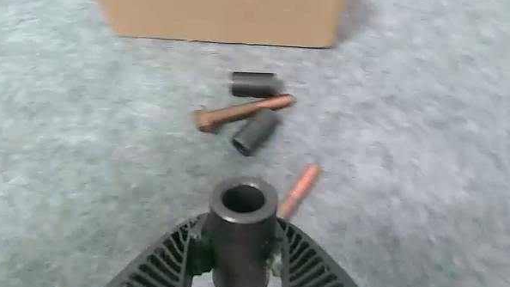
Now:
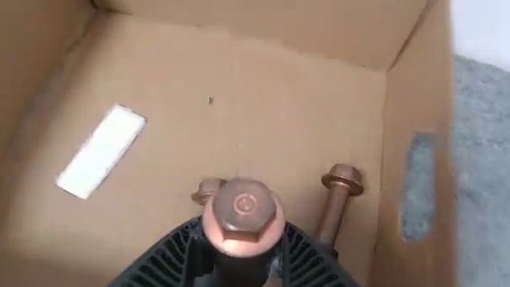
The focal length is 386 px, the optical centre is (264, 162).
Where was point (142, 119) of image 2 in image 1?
out of view
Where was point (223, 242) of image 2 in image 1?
moved
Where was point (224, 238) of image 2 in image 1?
moved
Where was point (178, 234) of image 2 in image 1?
on the gripper
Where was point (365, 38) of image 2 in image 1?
out of view
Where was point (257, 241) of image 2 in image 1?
moved
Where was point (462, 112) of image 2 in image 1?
out of view
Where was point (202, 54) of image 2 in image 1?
out of view
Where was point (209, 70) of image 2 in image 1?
out of view
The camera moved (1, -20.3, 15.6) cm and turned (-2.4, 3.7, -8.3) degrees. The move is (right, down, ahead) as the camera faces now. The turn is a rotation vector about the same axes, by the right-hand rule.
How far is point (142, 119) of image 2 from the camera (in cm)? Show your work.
Same point in image 1: out of view, so can't triangulate
Estimated depth ≈ 20.7 cm
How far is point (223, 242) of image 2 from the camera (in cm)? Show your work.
Same point in image 1: it moved, so can't triangulate
Estimated depth ≈ 10.6 cm
